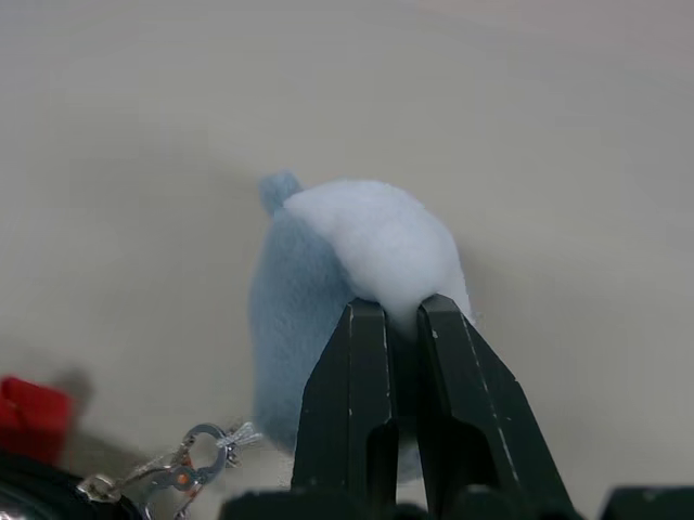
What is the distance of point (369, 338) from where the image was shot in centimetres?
7.4

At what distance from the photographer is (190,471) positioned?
5.71 inches

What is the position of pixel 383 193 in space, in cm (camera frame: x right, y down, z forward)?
(1.0, -1.6, 10.2)

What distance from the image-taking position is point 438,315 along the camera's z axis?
3.06 inches

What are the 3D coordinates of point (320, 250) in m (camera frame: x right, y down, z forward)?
(-0.005, -0.002, 0.097)

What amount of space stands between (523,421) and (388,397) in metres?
0.019

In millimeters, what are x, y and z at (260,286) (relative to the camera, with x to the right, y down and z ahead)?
(-21, 7, 113)

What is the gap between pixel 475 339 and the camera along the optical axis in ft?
0.239

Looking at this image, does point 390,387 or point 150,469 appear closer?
point 390,387

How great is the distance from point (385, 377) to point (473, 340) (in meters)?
0.017

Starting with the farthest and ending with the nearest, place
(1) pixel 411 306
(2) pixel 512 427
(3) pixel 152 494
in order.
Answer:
(3) pixel 152 494, (1) pixel 411 306, (2) pixel 512 427

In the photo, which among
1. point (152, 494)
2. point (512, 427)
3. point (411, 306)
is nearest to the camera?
point (512, 427)

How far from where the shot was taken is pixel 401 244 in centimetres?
8.8

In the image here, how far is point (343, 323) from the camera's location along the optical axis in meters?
0.079

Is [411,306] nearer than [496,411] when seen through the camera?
No

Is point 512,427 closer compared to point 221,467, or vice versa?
point 512,427

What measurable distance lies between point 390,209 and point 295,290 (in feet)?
0.097

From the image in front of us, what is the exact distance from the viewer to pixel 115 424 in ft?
0.508

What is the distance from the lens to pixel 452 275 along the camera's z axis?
94 mm

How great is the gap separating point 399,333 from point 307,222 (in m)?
0.034

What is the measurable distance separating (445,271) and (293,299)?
36 mm

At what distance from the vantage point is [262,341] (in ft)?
0.366
